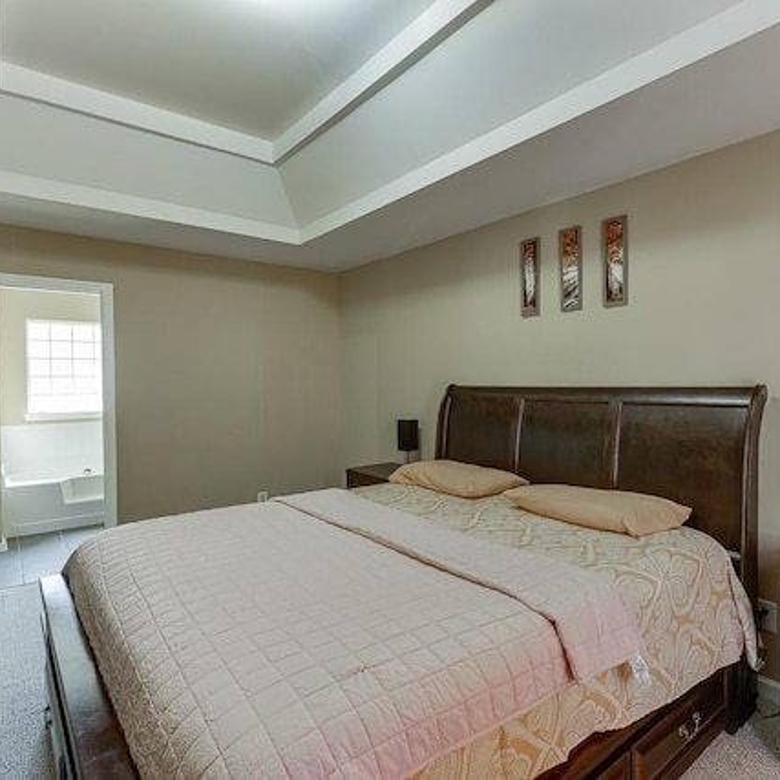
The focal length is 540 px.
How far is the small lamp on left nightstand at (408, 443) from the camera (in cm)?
421.5
